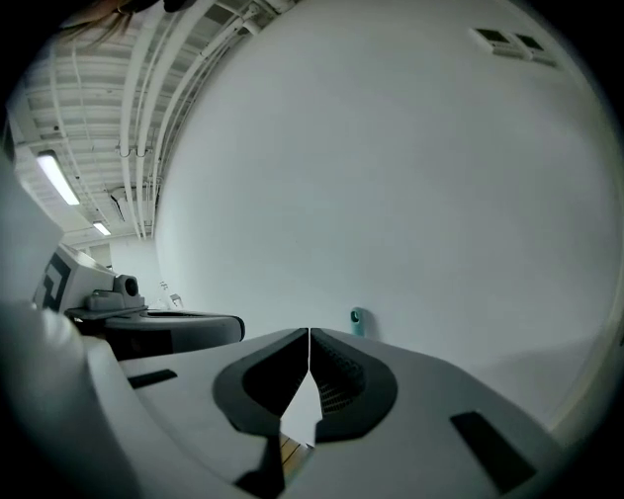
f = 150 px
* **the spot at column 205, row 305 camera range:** 58 cm.
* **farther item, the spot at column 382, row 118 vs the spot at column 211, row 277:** The spot at column 211, row 277.
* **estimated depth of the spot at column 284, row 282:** 33 cm.
